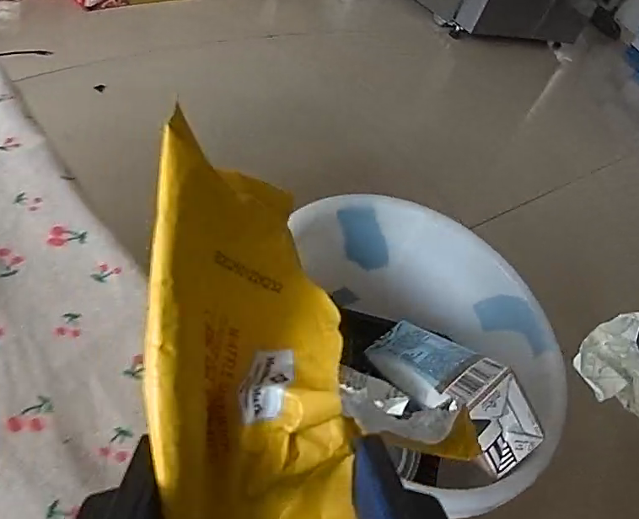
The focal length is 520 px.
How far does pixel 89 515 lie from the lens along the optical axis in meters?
0.077

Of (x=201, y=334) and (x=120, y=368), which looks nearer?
(x=201, y=334)

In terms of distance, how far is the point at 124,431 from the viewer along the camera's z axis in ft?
0.555

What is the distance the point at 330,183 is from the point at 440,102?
46.1 cm

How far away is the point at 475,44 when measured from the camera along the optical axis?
4.804ft

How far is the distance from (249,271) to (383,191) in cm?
72.4

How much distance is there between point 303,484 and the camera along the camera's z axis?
0.110 metres

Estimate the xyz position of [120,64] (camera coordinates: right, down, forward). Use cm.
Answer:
(-34.3, -35.9, 83.5)

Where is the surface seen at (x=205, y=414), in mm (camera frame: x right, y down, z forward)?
(-23, 31, 100)

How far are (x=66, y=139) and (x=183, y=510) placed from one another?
72.1cm

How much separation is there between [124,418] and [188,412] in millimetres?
94

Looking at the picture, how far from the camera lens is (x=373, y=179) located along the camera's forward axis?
83.3cm

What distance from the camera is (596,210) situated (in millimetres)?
1073

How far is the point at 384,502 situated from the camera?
8.9 centimetres

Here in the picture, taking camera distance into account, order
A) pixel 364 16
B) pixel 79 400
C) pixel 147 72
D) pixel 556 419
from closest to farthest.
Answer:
pixel 79 400
pixel 556 419
pixel 147 72
pixel 364 16

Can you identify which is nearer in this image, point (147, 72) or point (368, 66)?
point (147, 72)

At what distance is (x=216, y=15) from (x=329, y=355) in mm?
1111

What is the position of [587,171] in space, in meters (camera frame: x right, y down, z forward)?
(0.681, -0.237, 1.184)

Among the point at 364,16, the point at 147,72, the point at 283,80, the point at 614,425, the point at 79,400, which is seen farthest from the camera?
the point at 364,16

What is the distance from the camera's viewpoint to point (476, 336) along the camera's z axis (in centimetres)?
33.8

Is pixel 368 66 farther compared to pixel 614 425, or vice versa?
pixel 368 66

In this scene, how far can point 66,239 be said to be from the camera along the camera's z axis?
21.3cm

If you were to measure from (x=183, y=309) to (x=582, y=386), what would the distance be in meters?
0.778
